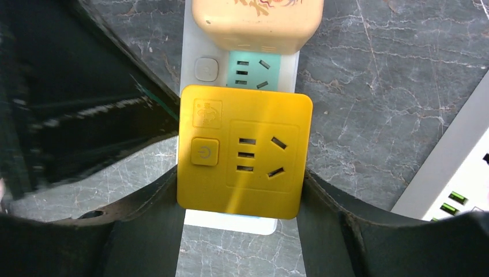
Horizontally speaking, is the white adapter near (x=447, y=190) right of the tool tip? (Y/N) Y.
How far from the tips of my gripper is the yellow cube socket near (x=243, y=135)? Approx. 42 mm.
